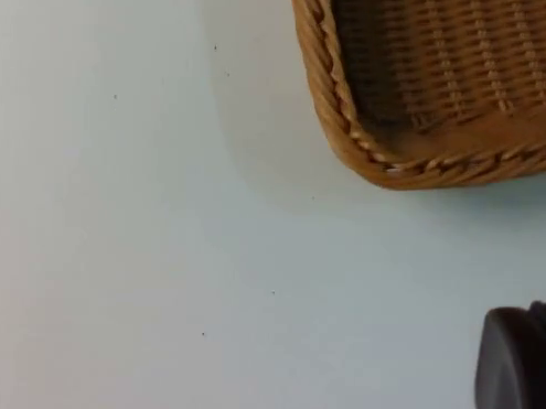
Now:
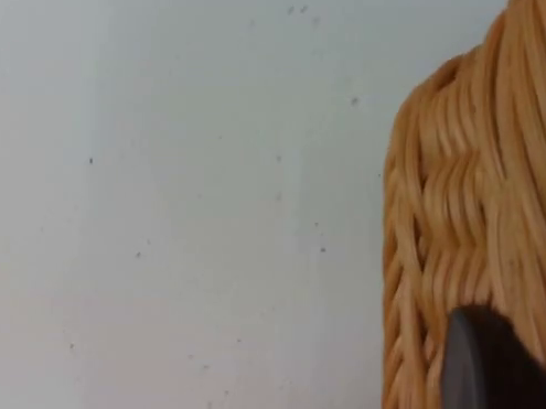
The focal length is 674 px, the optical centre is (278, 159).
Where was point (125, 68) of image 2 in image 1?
out of view
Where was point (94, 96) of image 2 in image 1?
out of view
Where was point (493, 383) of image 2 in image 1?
on the gripper
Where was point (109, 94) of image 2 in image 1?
out of view
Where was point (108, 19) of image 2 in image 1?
out of view
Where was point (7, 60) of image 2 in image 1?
out of view
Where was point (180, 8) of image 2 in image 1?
out of view
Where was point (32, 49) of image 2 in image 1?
out of view
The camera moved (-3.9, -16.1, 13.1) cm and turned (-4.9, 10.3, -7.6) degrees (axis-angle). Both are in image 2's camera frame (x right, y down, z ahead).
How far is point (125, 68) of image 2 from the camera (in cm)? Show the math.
Match in image 1: out of view, so can't triangulate
Depth ≈ 18.5 cm
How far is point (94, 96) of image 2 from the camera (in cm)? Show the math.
Match in image 1: out of view, so can't triangulate
Depth ≈ 18.1 cm
